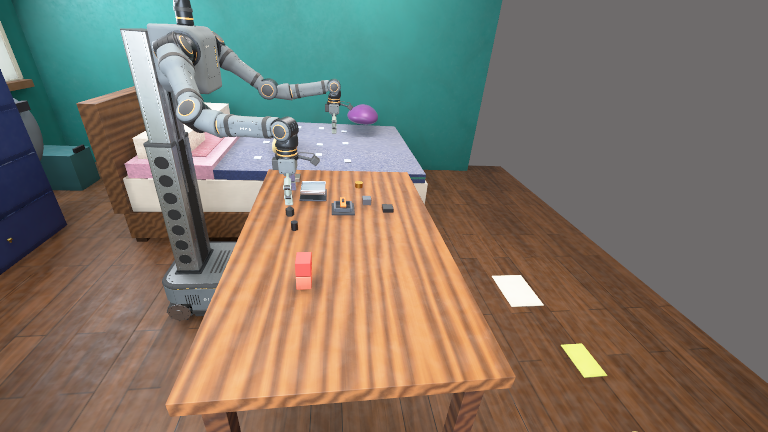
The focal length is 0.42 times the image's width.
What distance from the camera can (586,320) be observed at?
2.038 metres

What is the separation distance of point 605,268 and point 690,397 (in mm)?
1053

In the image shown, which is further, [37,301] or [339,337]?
[37,301]

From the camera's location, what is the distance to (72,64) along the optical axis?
3122mm

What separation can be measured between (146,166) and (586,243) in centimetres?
336.0

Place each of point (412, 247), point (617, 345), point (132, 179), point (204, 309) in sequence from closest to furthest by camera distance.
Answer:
1. point (412, 247)
2. point (204, 309)
3. point (617, 345)
4. point (132, 179)

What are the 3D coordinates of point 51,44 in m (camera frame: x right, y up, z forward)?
(-2.993, 1.544, 3.028)

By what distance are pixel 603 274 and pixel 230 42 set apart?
3789 millimetres

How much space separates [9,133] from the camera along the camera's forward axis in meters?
2.030

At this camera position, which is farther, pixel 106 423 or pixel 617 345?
pixel 617 345

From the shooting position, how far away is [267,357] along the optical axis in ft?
2.376

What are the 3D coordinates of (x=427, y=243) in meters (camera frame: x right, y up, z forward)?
(0.152, -0.096, 1.173)

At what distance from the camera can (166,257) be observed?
88.85 inches

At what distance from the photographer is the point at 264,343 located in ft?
2.478

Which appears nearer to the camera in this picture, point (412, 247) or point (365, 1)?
point (412, 247)

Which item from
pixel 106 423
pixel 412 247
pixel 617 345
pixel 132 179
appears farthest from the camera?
pixel 132 179

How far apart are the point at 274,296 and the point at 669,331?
2.339 metres

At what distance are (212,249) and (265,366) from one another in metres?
1.455

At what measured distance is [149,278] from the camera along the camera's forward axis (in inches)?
81.34

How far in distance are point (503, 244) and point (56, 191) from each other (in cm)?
386.1

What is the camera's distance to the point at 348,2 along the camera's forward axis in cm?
318.2

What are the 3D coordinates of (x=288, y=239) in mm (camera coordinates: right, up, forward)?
(-320, -79, 1128)

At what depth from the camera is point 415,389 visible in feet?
2.304
